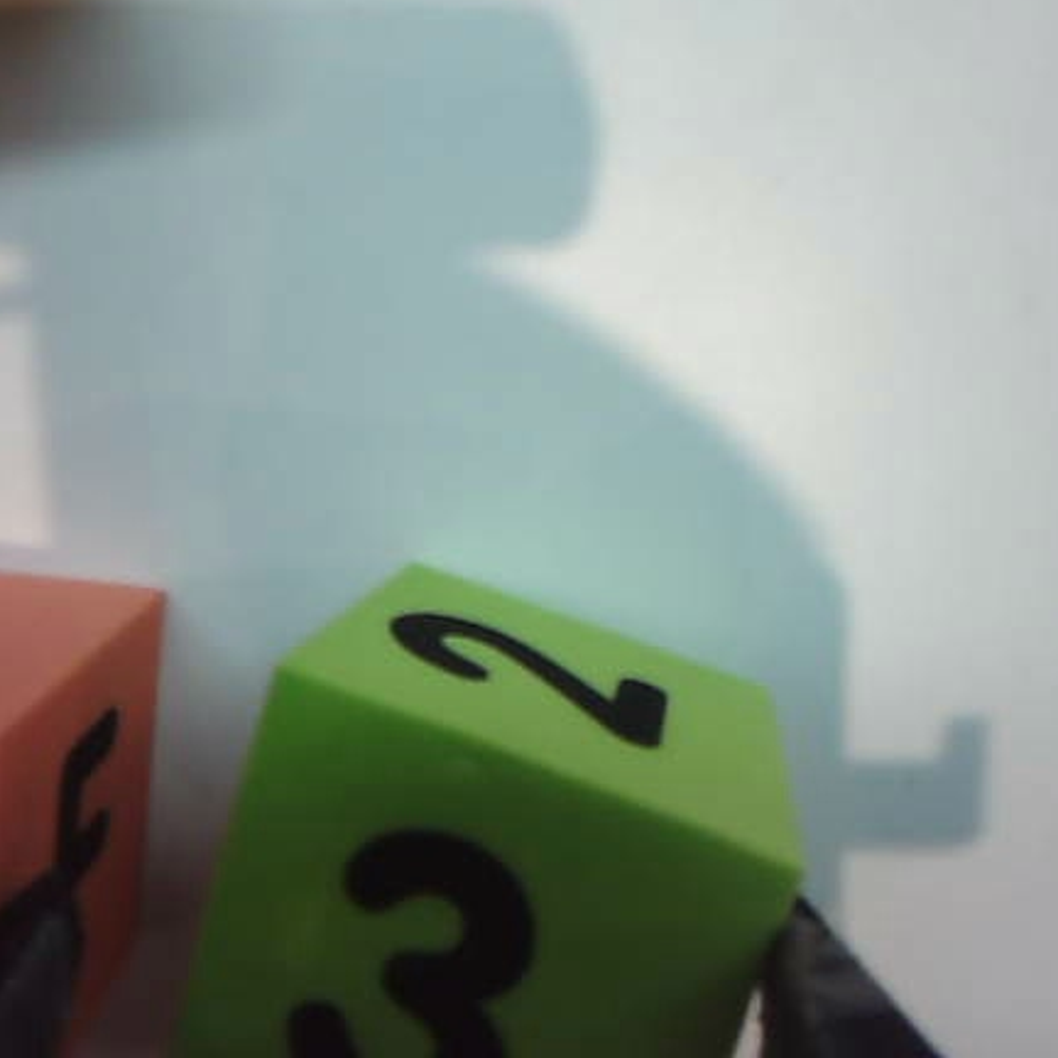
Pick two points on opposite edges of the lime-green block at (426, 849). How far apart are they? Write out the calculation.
Actual span ≈ 4.7 cm
Edge pixels: (241, 793), (764, 951)
Apparent span = sqrt((764 - 241)^2 + (951 - 793)^2) = 546 px
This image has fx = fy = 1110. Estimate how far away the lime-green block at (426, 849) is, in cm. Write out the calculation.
Depth = focal length * actual span / apparent span = 1110 * 4.7 / 546 = 9.6 cm
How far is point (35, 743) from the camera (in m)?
0.104
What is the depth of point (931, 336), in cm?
14.5
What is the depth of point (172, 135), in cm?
13.9
